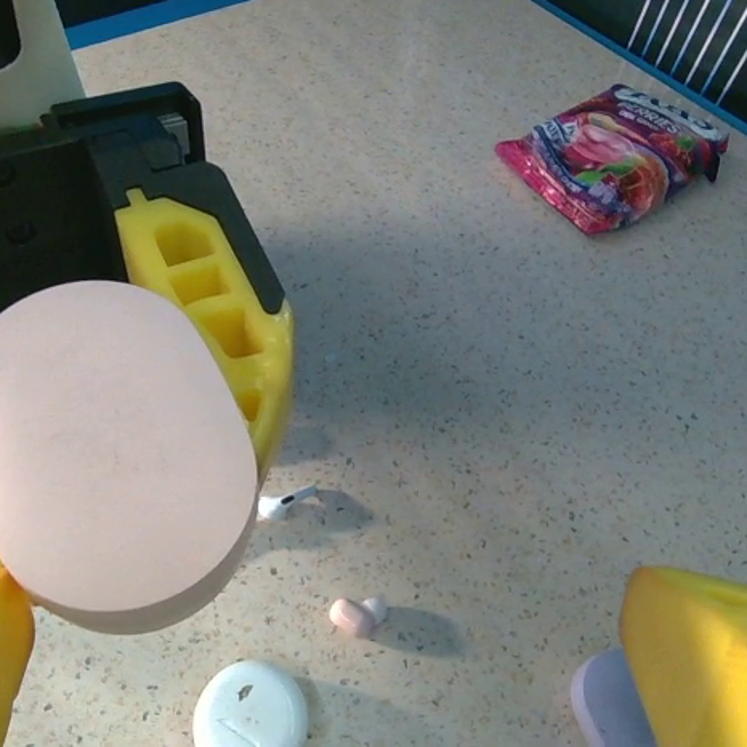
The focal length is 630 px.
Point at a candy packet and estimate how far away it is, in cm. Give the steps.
Position in the image: (616, 154)
Edge pixels: (541, 195), (695, 119)
Span in pixels = sqrt((695 - 541)**2 + (195 - 119)**2) = 172 px
Real span ~ 12.8 cm
Distance = focal length * real span / span in pixels = 630 * 12.8 / 172 = 46.9 cm
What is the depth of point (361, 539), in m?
0.332
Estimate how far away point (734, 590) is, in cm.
8.1
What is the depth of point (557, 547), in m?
0.328
